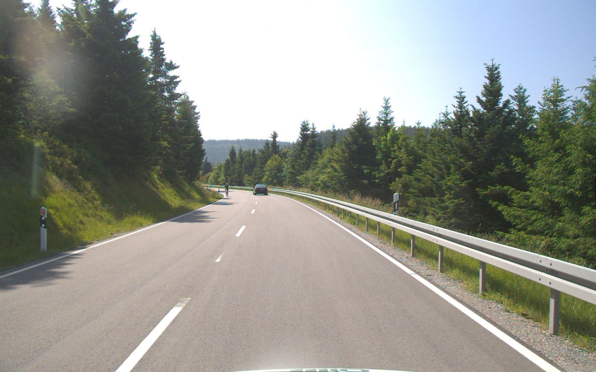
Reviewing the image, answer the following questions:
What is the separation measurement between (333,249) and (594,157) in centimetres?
895

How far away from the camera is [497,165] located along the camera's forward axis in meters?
25.2

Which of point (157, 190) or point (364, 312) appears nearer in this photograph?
point (364, 312)

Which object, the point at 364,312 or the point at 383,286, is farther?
the point at 383,286

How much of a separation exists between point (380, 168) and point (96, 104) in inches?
1079

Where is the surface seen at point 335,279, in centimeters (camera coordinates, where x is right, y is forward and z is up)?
(54, 836, -153)

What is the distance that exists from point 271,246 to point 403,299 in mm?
6303

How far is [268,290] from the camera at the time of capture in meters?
7.29

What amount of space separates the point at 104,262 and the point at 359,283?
18.4 ft

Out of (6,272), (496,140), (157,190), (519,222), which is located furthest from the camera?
(157,190)

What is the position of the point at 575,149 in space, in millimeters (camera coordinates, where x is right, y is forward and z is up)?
(7968, 14639, 942)

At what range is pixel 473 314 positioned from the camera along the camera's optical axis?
6.02m

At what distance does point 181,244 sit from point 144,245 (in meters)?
1.01

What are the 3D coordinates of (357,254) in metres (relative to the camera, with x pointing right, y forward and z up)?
(1.22, 11.15, -1.53)

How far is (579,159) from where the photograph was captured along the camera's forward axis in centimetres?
1488

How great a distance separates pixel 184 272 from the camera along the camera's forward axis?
8.84 m

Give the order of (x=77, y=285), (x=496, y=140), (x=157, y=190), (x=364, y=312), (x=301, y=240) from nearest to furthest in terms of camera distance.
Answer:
1. (x=364, y=312)
2. (x=77, y=285)
3. (x=301, y=240)
4. (x=496, y=140)
5. (x=157, y=190)

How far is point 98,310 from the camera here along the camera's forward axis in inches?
244

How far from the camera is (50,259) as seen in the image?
10727mm

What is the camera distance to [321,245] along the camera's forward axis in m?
12.7

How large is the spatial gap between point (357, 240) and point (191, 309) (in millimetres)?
8195

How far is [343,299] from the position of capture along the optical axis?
672cm
